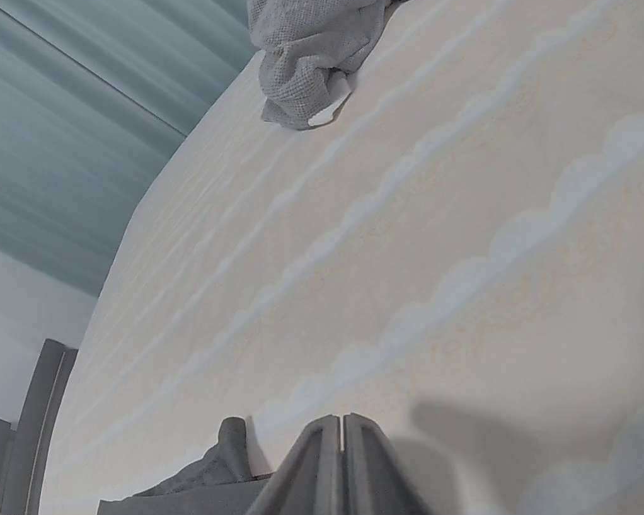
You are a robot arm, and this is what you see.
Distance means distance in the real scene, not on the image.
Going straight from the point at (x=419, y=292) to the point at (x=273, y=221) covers 150mm.
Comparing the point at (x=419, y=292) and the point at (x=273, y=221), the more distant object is the point at (x=273, y=221).
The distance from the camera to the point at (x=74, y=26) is 1024mm.
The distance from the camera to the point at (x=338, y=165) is 219mm.
